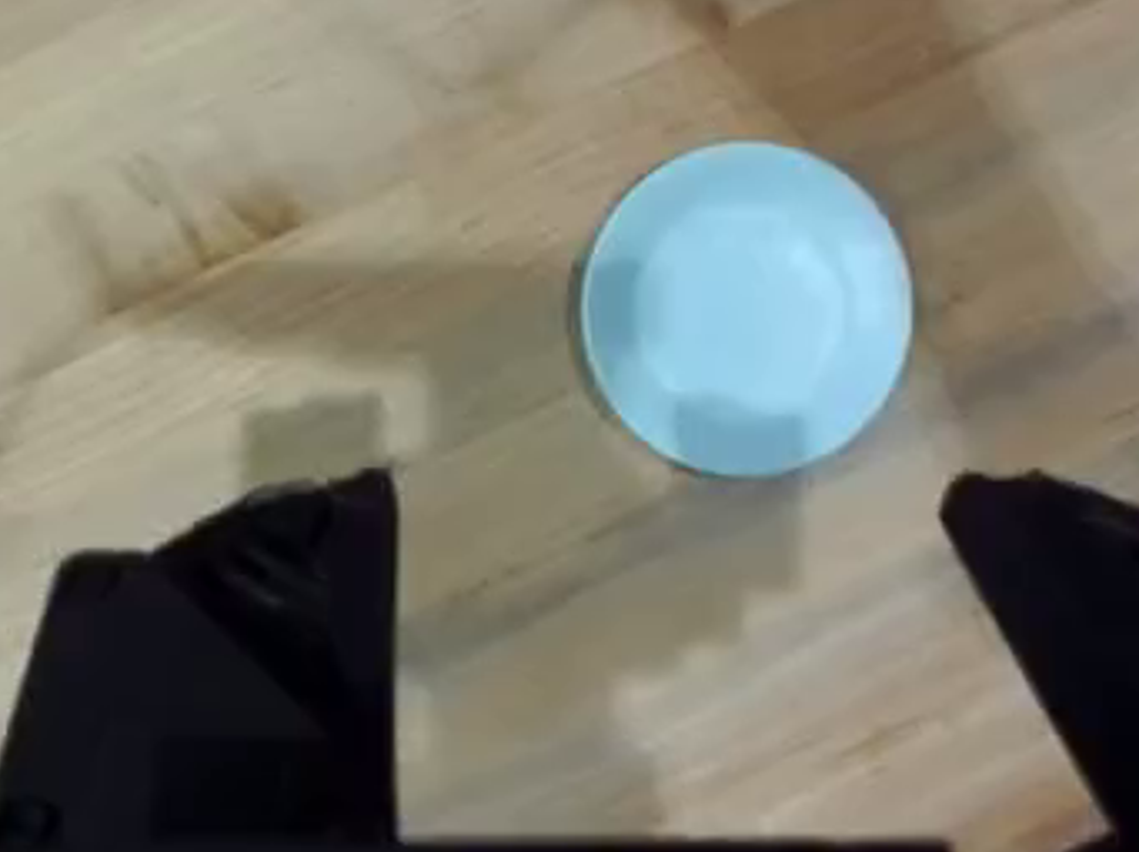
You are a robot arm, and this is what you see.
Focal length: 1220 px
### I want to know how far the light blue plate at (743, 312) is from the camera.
About 0.422 metres

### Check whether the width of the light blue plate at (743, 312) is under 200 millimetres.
Yes

